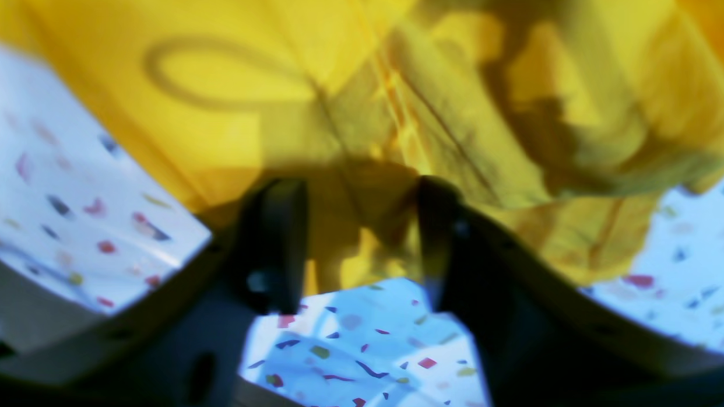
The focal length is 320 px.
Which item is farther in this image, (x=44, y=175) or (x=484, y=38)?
(x=44, y=175)

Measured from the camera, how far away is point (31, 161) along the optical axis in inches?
5.26

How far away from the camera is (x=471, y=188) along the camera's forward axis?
0.354 ft

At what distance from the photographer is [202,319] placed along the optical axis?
2.61 inches

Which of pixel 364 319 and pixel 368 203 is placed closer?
pixel 368 203

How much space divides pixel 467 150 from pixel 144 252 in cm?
16.1

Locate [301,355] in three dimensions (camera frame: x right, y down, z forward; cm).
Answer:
(-3.5, 8.9, 18.6)

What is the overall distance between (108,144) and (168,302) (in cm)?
10.6

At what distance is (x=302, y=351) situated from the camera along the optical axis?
7.22 inches

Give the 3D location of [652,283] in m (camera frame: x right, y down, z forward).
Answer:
(0.134, 0.037, 0.147)

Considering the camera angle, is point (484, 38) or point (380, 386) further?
point (380, 386)

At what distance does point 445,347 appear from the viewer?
183 mm

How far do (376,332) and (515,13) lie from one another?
0.508 feet

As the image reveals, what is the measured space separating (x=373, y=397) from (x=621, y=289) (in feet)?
0.517

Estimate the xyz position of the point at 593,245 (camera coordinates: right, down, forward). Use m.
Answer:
(0.086, 0.016, 0.118)

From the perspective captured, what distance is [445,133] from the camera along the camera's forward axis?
0.331 feet

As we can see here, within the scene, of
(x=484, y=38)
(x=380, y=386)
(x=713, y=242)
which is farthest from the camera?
(x=380, y=386)

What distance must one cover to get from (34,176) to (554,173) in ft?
0.684

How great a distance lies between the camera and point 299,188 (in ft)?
0.321

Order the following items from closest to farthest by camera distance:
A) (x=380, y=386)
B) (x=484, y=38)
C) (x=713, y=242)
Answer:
(x=484, y=38), (x=713, y=242), (x=380, y=386)

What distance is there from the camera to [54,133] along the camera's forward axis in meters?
0.128

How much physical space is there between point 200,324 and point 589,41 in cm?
12.0

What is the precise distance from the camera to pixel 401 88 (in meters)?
0.096
